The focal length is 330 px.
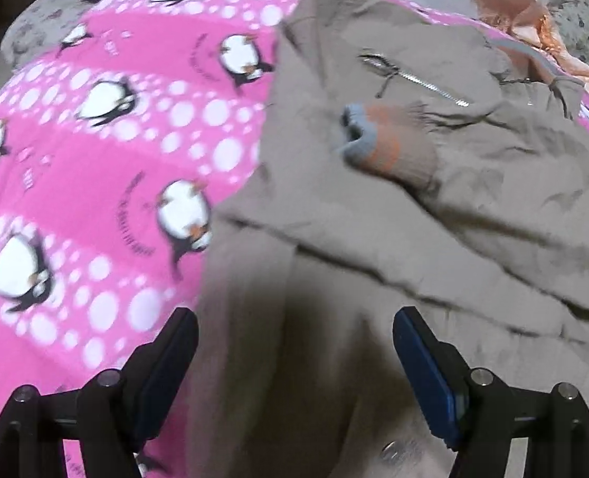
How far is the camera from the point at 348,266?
16.3cm

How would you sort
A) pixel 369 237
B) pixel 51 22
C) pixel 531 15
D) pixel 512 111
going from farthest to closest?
pixel 531 15 → pixel 51 22 → pixel 512 111 → pixel 369 237

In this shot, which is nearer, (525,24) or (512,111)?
(512,111)

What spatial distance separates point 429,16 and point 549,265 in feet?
1.158

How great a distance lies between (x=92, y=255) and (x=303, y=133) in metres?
0.139

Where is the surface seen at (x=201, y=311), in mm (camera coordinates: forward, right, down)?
(159, -47, 37)

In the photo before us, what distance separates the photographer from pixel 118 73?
8.06 inches

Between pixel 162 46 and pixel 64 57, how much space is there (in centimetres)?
10.3

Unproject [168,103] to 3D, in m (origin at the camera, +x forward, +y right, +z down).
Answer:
(0.201, -0.089, -0.094)

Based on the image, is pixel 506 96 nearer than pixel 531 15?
Yes

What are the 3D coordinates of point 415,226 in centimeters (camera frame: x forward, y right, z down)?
(16.7, 6.5, -0.6)

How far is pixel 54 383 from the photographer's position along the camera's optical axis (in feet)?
0.419

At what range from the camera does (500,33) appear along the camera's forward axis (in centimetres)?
35.4

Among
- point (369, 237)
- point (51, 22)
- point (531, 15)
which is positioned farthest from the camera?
point (531, 15)

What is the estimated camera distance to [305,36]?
0.582 ft

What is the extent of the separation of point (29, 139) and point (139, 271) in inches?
5.63

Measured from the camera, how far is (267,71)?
22.6 cm

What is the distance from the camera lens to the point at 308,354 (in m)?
0.151

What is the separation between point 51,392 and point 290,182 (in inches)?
6.99

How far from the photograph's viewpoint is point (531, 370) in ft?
0.551

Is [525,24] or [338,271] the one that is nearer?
[338,271]

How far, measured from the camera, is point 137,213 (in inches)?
6.90

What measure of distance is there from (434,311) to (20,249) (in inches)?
9.71
